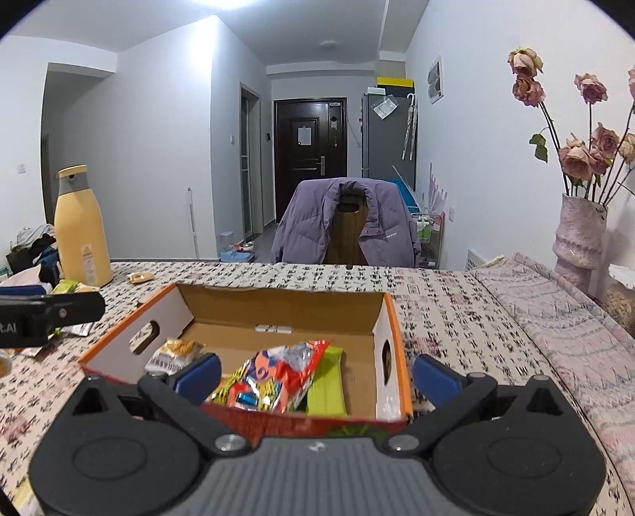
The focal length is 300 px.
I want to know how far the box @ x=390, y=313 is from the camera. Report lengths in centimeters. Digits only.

34.1

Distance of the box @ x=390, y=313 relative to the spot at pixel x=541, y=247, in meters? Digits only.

0.810

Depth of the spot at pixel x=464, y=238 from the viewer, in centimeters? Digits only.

153.9

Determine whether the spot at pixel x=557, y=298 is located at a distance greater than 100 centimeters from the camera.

no

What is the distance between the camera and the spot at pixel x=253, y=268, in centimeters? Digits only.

69.0

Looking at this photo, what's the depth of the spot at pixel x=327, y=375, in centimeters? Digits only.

30.8

